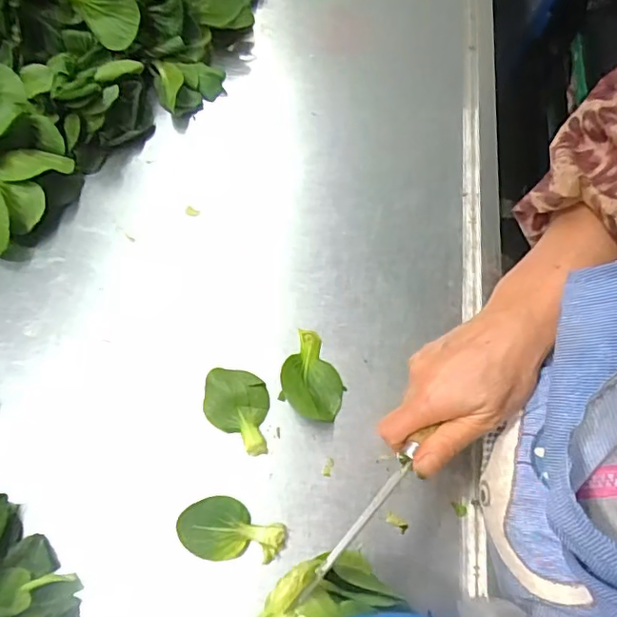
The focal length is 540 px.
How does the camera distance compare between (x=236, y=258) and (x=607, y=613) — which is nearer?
(x=607, y=613)

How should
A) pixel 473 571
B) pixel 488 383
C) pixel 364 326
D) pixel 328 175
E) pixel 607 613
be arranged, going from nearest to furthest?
1. pixel 607 613
2. pixel 488 383
3. pixel 473 571
4. pixel 364 326
5. pixel 328 175

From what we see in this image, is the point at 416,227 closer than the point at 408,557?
No

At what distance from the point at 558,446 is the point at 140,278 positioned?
1.210 ft

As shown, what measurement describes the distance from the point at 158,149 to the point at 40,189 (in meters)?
0.12

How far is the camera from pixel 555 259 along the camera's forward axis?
34.5 cm

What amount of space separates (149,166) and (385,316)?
0.27m

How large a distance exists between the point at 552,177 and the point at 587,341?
139 mm

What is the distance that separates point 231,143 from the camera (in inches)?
21.72

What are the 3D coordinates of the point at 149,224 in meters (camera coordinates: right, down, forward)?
(-0.148, -0.079, 0.507)

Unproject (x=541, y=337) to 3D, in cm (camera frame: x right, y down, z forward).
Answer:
(14.2, 1.8, 33.2)

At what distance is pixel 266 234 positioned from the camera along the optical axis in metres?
0.50

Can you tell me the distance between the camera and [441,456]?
328mm

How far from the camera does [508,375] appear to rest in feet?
1.08

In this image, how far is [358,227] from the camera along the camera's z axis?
0.52 m

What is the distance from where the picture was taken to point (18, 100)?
0.49 meters

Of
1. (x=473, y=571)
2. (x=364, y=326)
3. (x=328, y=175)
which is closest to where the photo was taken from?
(x=473, y=571)

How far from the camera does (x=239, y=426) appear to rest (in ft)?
1.43

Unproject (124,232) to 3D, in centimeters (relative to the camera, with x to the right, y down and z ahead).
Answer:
(-17.0, -7.0, 50.3)

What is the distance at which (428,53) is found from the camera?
0.70 meters

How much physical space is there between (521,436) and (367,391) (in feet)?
0.46

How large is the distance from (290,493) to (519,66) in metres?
1.29

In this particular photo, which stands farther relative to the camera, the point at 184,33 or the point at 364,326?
the point at 184,33
